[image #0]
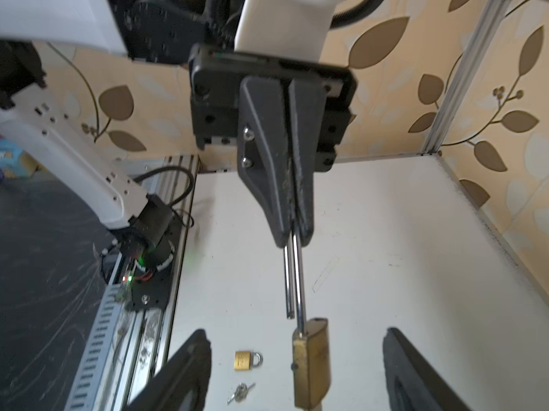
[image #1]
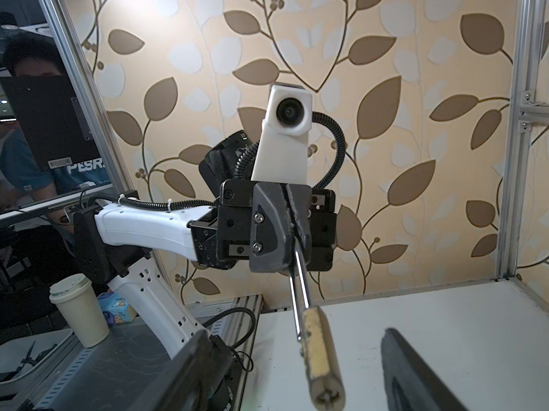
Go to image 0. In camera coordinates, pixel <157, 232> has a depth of 476 mm.
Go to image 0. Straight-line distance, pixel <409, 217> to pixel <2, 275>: 863 mm.
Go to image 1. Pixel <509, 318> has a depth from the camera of 569 mm.
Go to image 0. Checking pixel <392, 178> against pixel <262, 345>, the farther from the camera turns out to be pixel <392, 178>.
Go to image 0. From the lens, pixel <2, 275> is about 561 mm away.
